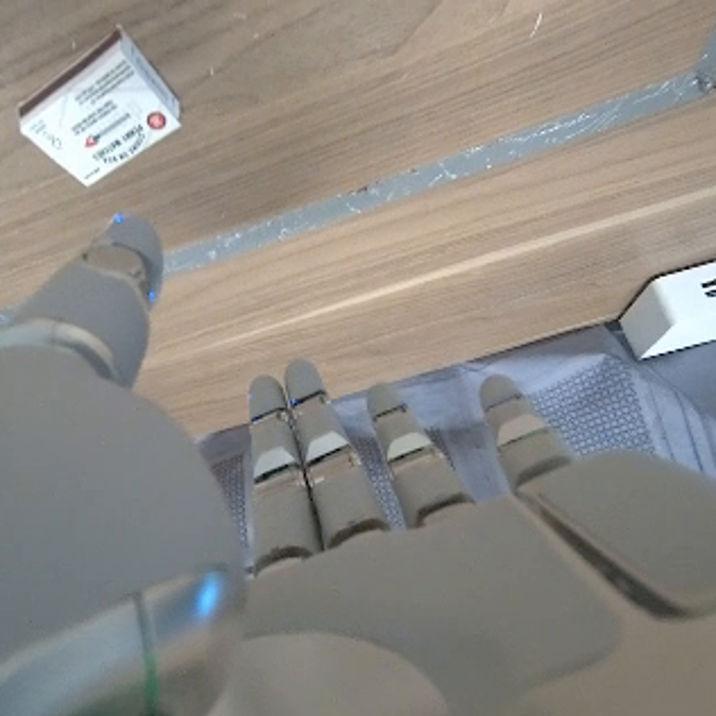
Q: With the gripper at the image centre, which of its sides is more likely to bump the box at pixel (100, 114), right or left?
A: left
Q: Hooking the box at pixel (100, 114) and towing it rightward across the picture would take it which way, toward the centre or away from the centre?
A: toward the centre
